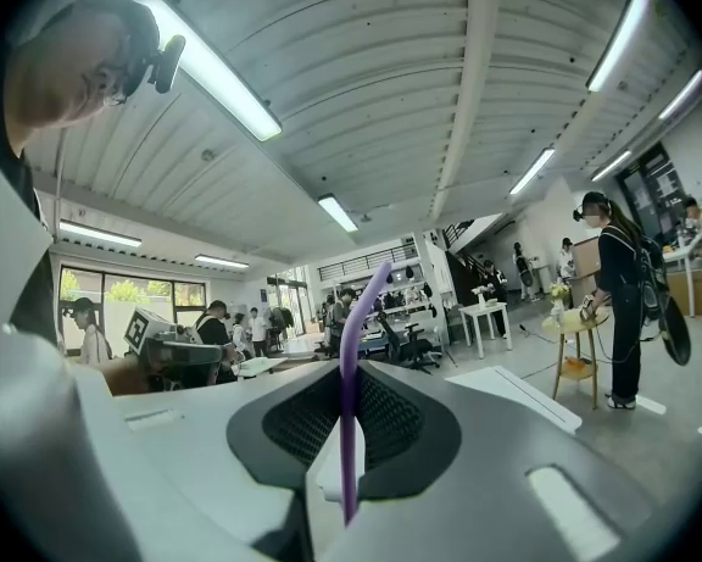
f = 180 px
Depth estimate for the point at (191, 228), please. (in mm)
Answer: roughly 2372 millimeters
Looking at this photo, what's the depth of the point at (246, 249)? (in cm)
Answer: roughly 354 centimeters
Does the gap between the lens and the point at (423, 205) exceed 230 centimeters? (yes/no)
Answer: yes
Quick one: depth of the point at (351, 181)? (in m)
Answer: roughly 2.32 meters
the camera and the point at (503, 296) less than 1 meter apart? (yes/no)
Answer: no
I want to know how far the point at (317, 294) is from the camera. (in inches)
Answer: roughly 201 inches
